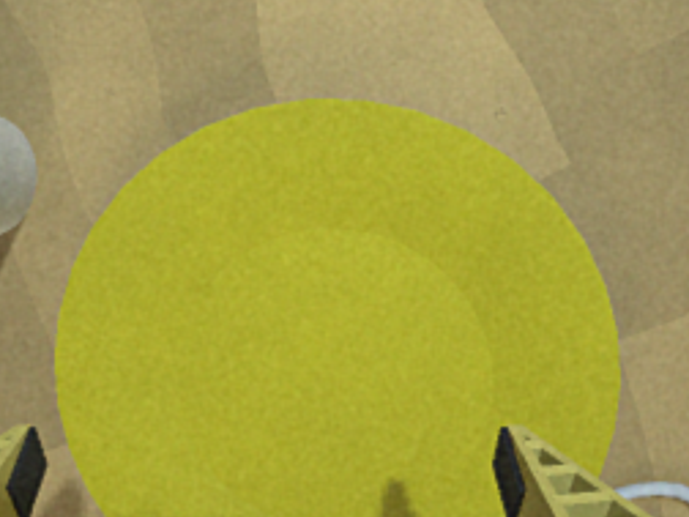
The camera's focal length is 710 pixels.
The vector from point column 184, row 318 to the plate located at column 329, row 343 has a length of 0.054 meters.
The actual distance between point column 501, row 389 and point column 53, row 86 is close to 0.204 meters.
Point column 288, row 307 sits 0.255 meters from the camera.
